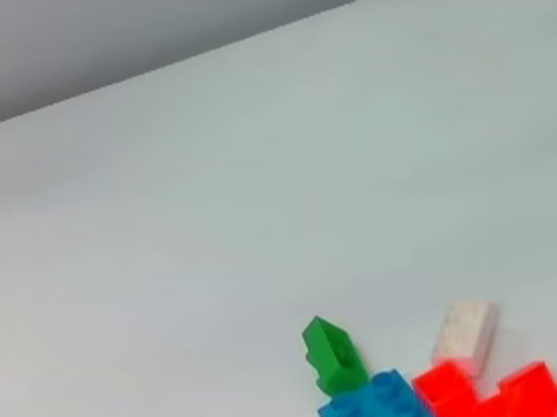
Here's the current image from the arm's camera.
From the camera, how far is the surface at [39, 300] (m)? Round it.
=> 0.56 m
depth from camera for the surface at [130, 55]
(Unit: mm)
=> 732 mm
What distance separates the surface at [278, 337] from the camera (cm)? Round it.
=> 48 cm
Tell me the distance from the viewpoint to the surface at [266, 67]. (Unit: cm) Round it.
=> 67 cm
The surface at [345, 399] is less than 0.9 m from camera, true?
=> yes
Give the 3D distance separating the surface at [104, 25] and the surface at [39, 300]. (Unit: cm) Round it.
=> 22 cm
